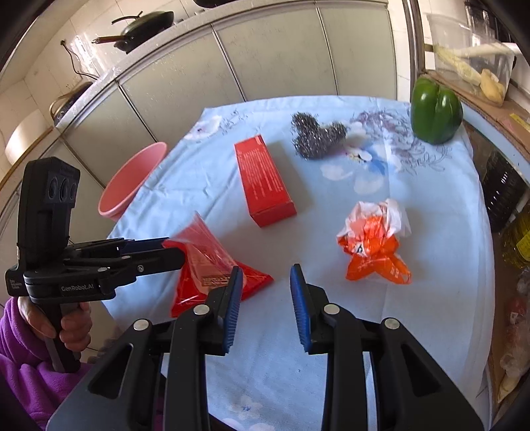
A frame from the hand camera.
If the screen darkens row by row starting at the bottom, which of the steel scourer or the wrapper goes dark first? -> the wrapper
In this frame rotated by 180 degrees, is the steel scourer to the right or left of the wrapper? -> left
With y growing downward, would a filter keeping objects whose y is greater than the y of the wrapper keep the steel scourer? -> no
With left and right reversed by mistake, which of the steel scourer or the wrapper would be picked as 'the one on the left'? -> the steel scourer
